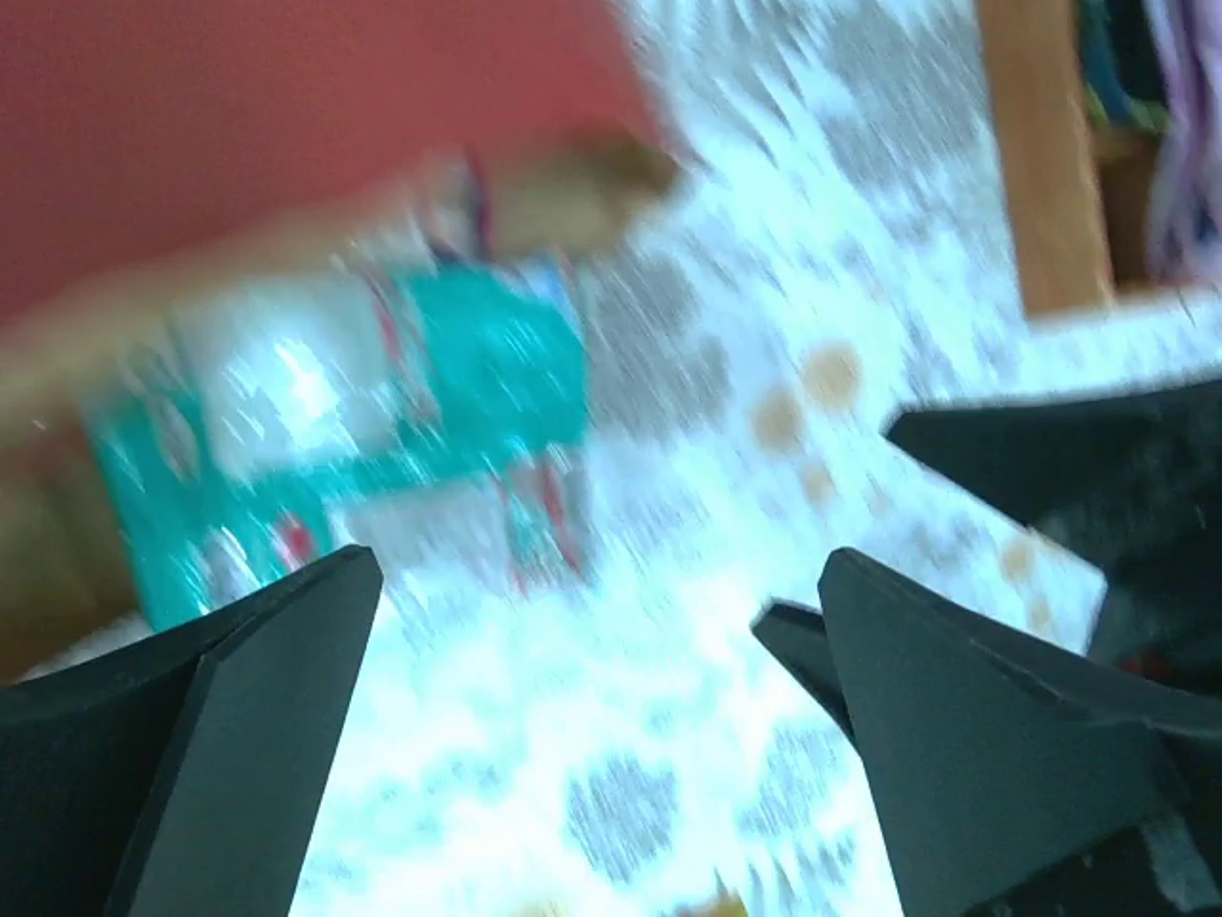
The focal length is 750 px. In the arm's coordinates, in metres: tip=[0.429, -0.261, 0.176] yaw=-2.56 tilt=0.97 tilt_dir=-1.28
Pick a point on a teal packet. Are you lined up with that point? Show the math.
Teal packet: at (287, 409)
Spot straight below the gripper: (461, 531)
Gap right in the image ≈ -0.060 m
Gap up in the image ≈ 0.040 m
Image right, in the arm's axes = (cos(yaw), sin(yaw)) = (cos(-2.56), sin(-2.56)) = (-0.836, -0.549)
Image up, in the arm's axes = (-sin(yaw), cos(yaw)) = (0.549, -0.836)
Move = gap right × image right + gap up × image up = -0.060 × (-0.836, -0.549) + 0.040 × (0.549, -0.836) = (0.072, 0.000) m
Target = tip + move = (0.429, -0.261) + (0.072, 0.000) = (0.501, -0.261) m
Length of the move = √(0.072² + 0.000²) = 0.072 m
Lined up (within 0.02 m)? 0.072 ≥ 0.02, so no
